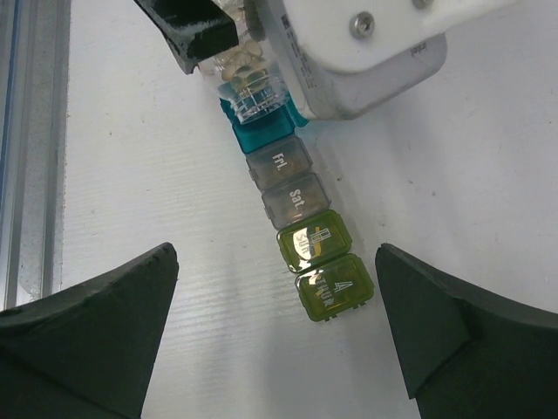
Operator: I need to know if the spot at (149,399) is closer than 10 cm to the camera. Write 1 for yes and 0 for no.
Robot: 0
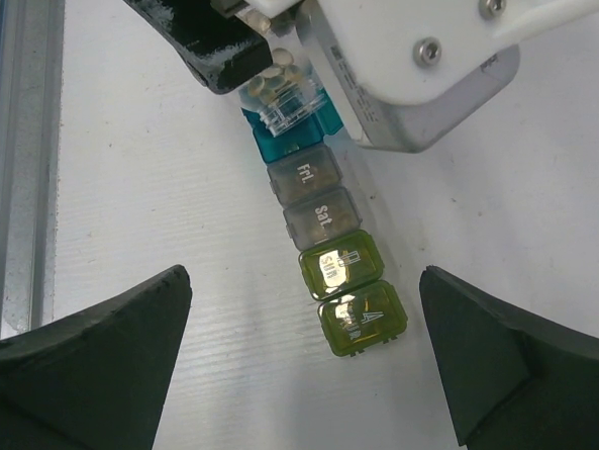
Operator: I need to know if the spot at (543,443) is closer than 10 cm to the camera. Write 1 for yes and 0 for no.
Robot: 1
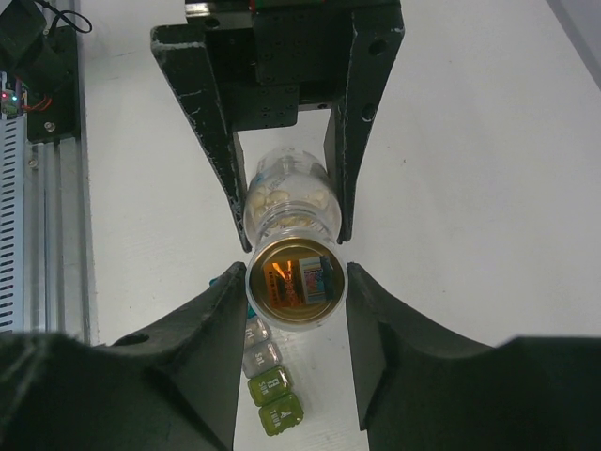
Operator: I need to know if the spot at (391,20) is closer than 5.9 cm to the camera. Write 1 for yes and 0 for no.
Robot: 0
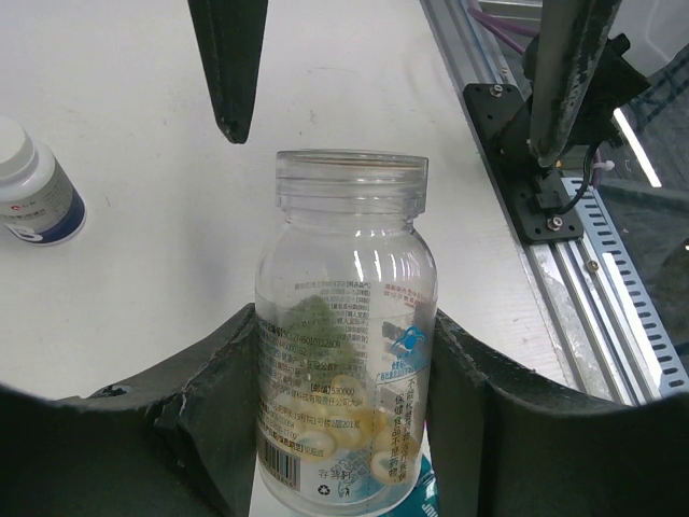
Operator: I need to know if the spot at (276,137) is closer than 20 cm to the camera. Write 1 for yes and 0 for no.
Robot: 0
